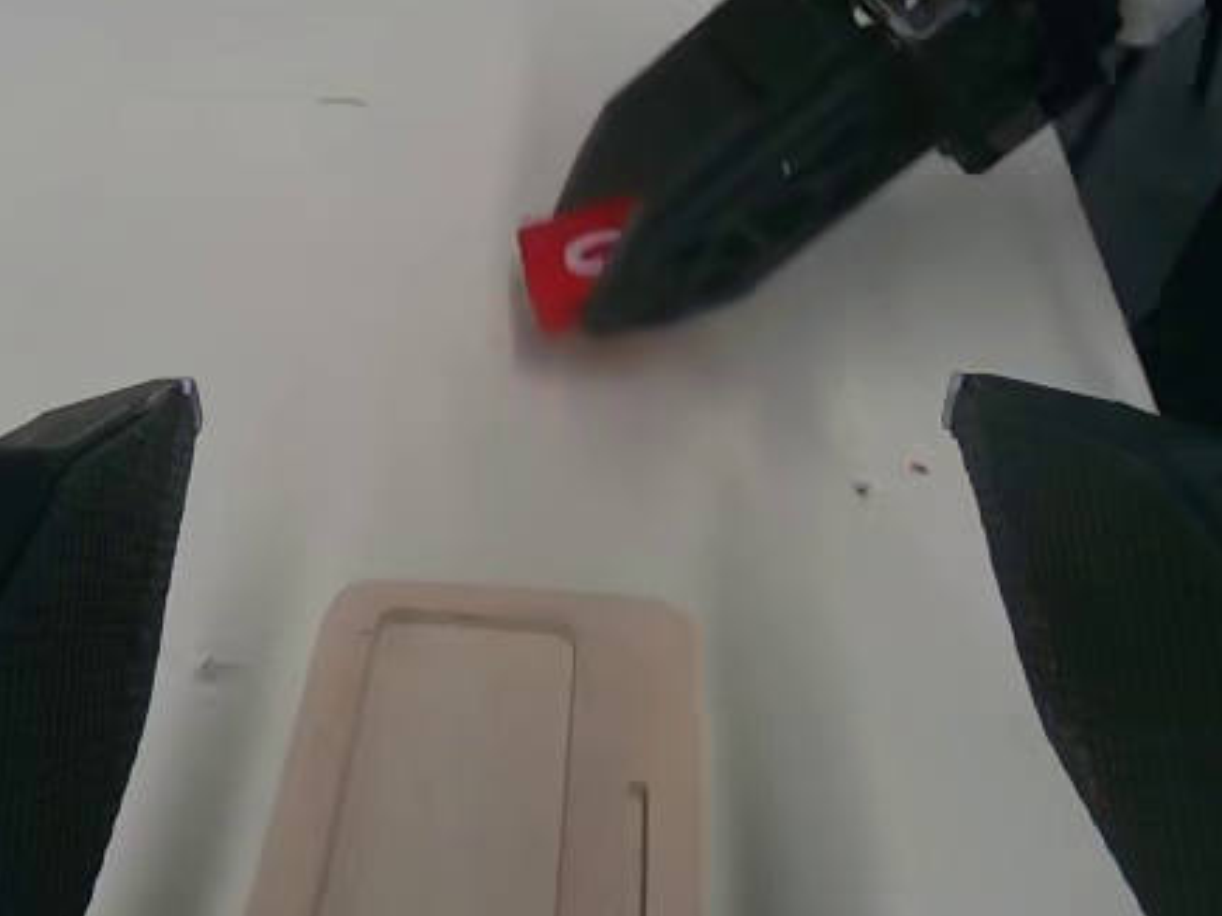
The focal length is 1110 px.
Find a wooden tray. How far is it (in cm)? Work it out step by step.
Location: (490, 788)
Edges: (282, 782), (698, 782)
Apparent size = 698 - 282 = 416 px
Physical size: about 6.4 cm
Distance = focal length * physical size / apparent size = 1110 * 6.4 / 416 = 17.1 cm
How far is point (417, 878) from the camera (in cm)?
15.9
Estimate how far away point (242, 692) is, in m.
0.184
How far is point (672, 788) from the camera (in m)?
0.167
